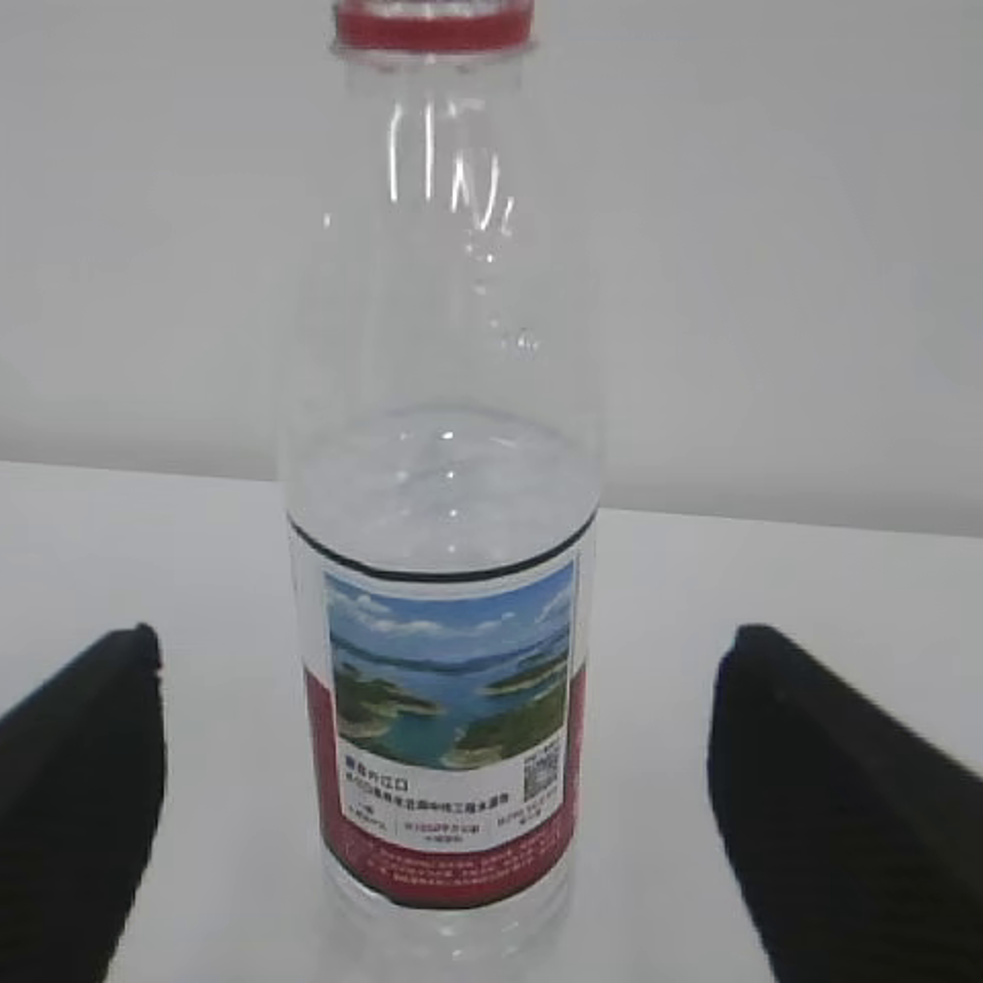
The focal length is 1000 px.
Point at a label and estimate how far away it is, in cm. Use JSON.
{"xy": [443, 676], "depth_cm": 18.7}
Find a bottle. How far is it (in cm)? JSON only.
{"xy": [443, 408], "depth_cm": 16.8}
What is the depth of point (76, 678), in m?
0.101
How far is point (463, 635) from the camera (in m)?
0.183
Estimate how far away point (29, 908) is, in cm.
8.0
